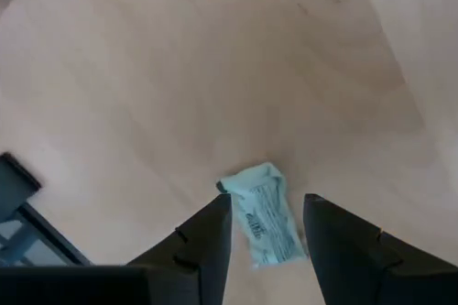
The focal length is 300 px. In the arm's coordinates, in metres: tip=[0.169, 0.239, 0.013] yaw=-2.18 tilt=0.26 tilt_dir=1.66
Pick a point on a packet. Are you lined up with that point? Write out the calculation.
Packet: at (265, 219)
Where the gripper would land: (272, 176)
Gap right in the picture: about -0.002 m
Gap up in the picture: about -0.023 m
Picture right, in the arm's axes = (cos(yaw), sin(yaw)) = (cos(-2.18), sin(-2.18)) = (-0.572, -0.820)
Picture up, in the arm's axes = (-sin(yaw), cos(yaw)) = (0.820, -0.572)
Move = gap right * picture right + gap up * picture up = -0.002 * (-0.572, -0.820) + (-0.023) * (0.820, -0.572) = (-0.018, 0.015) m
Target = tip + move = (0.169, 0.239) + (-0.018, 0.015) = (0.151, 0.254) m
Distance to move = sqrt((-0.018)^2 + 0.015^2) = 0.023 m
Lined up (within 0.02 m)? 0.023 >= 0.02, so no
